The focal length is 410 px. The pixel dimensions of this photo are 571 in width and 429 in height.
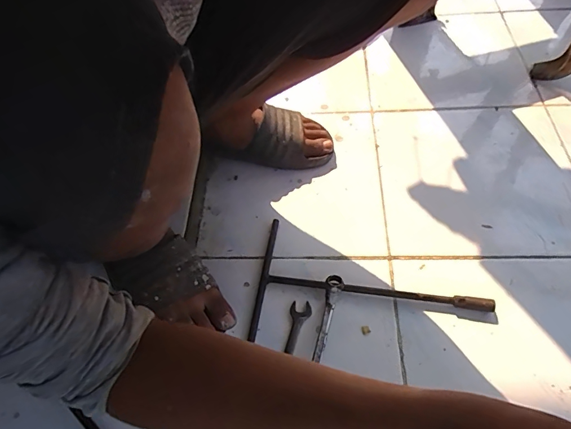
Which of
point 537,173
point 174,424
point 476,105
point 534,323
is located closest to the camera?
point 174,424

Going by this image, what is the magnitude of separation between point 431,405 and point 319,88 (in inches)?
27.26

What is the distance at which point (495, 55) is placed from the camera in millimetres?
802

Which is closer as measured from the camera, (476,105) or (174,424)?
(174,424)

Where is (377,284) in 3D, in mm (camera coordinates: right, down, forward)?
(126, 96, 555)

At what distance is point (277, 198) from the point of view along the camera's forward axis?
2.129 feet

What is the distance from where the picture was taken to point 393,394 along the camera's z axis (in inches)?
9.07

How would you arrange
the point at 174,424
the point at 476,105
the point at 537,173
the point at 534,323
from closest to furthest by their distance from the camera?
the point at 174,424
the point at 534,323
the point at 537,173
the point at 476,105

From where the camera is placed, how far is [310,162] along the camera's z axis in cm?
65.9

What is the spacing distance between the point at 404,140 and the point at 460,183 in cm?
11.9

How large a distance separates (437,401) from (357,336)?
306 mm

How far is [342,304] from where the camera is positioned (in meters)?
0.538

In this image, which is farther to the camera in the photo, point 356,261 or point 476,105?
point 476,105

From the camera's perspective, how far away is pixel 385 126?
72.0 cm

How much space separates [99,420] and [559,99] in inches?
33.65

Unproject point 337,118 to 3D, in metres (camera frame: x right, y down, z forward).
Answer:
(0.095, -0.174, 0.740)

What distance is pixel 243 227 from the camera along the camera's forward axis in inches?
24.69

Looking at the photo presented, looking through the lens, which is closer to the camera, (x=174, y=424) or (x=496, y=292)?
(x=174, y=424)

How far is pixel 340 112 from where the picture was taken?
29.38 inches

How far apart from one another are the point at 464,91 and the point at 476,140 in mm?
158

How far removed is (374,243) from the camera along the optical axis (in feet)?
1.947

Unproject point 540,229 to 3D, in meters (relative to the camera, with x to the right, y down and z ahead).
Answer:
(0.362, 0.021, 0.578)

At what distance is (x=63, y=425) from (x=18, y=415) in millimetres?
63
